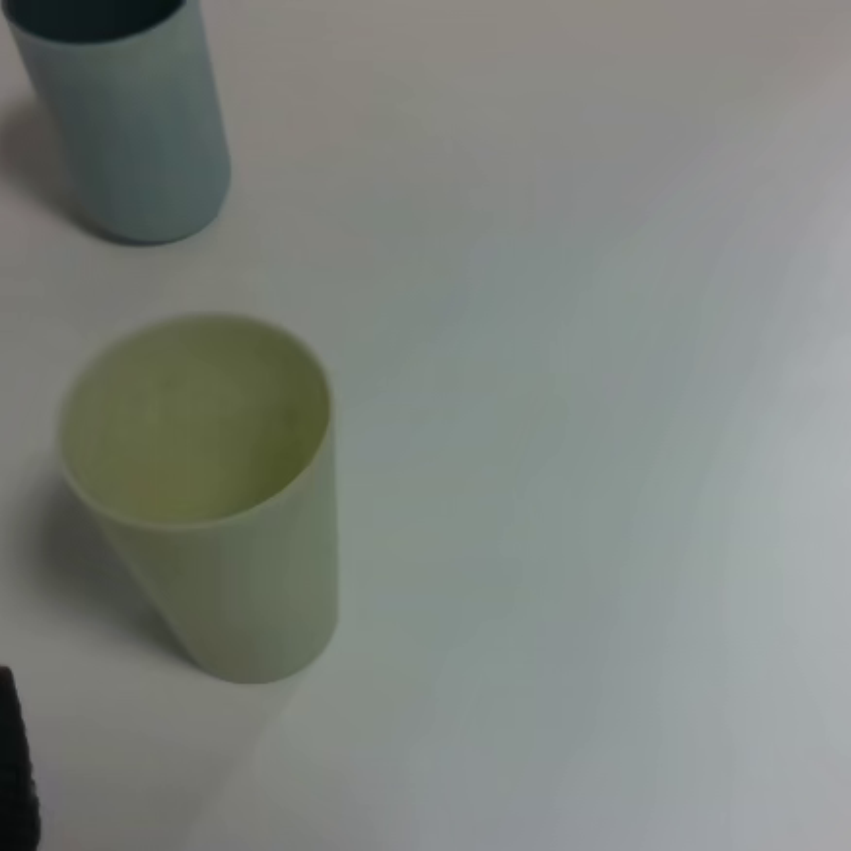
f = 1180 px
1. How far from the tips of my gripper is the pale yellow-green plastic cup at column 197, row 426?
approximately 10.5 in
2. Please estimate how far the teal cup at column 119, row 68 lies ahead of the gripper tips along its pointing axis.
approximately 14.0 in
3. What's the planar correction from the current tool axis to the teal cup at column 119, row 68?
5.1 in left, then 1.6 in up
